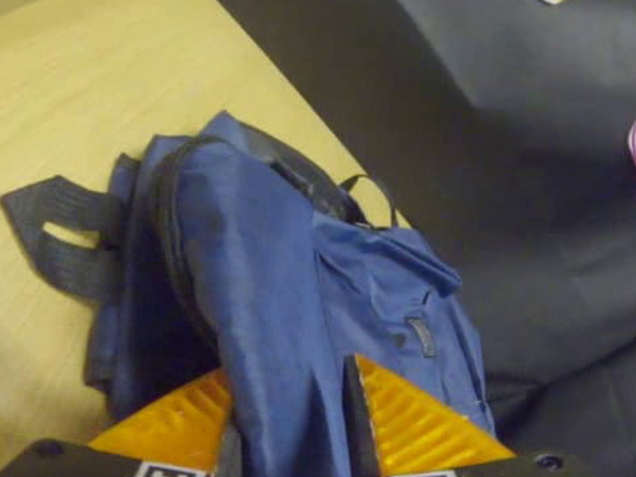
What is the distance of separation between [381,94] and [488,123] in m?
0.151

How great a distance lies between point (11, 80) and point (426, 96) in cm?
48.5

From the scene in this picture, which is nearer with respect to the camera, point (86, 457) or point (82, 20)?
point (86, 457)

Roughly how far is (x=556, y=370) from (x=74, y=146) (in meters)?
0.927

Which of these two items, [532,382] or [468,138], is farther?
[532,382]

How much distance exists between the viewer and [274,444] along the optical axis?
0.348 ft

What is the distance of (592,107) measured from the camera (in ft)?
1.615

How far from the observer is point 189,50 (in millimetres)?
368

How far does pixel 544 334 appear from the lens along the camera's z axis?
0.743 metres

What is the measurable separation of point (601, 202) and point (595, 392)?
0.449 m

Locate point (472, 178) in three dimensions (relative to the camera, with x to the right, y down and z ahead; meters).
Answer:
(0.225, -0.097, 0.604)

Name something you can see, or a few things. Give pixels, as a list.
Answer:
- blue schoolbag [286, 274]

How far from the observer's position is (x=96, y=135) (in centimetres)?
22.7

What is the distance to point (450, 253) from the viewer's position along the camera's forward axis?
0.702 metres

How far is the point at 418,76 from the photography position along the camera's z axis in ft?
1.700

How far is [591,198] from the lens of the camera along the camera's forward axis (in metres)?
0.577

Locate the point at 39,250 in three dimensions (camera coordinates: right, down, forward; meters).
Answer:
(-0.115, 0.008, 0.156)

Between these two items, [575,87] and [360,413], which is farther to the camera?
[575,87]
